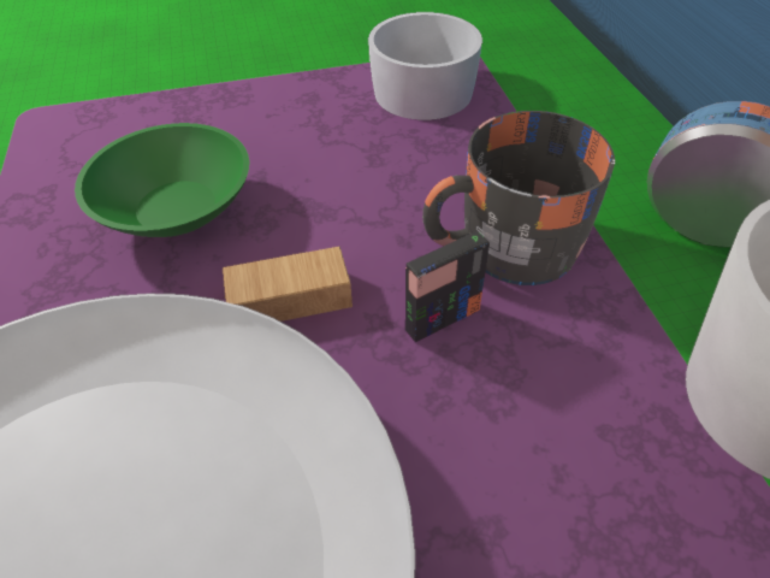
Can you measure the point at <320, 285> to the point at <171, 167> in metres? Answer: 0.16
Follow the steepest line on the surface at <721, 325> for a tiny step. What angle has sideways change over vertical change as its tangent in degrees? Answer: 6
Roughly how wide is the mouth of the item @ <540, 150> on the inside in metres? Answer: 0.08
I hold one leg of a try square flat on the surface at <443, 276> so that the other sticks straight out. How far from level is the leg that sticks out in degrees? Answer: 0
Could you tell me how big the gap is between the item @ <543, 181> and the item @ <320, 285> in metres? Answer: 0.05
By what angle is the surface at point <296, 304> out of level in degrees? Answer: 90
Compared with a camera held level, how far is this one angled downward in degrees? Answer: 49
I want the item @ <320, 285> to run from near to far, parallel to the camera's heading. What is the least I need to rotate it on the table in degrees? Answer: 77
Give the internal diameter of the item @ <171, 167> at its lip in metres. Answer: 0.10
